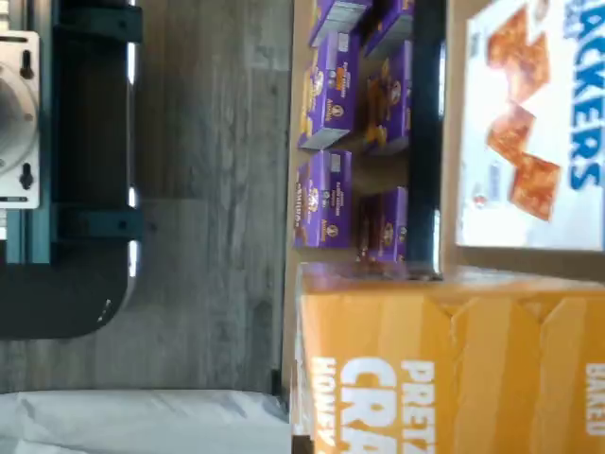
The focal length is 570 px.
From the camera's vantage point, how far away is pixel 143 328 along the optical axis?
3.381 feet

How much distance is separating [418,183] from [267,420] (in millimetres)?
689

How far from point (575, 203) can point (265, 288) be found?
861 millimetres

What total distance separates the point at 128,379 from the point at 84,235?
0.44 m

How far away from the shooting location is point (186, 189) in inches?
41.32

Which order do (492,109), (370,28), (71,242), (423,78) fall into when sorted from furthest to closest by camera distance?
(370,28) → (71,242) → (423,78) → (492,109)

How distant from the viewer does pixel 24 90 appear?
60.4 centimetres

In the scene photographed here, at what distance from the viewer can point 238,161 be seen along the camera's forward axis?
3.508 ft

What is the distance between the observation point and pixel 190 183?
105.1cm

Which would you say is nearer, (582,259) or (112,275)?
(582,259)

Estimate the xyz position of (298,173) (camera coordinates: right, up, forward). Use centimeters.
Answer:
(-2.2, 11.2, 99.6)

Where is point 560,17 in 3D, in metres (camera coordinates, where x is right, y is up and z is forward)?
(0.116, 0.102, 0.267)

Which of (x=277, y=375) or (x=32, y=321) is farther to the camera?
(x=277, y=375)

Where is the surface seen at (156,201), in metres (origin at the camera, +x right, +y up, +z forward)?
(-0.280, 0.064, 1.038)

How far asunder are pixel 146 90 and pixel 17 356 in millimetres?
515

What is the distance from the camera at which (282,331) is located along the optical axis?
1058mm

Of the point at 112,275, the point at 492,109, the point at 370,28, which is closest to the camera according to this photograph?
the point at 492,109

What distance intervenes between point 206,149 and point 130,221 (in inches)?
15.90

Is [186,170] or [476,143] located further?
[186,170]

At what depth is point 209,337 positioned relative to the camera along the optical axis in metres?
1.05

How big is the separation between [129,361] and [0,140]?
540 millimetres

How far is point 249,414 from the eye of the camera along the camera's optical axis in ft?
3.23

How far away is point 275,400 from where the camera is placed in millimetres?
1027
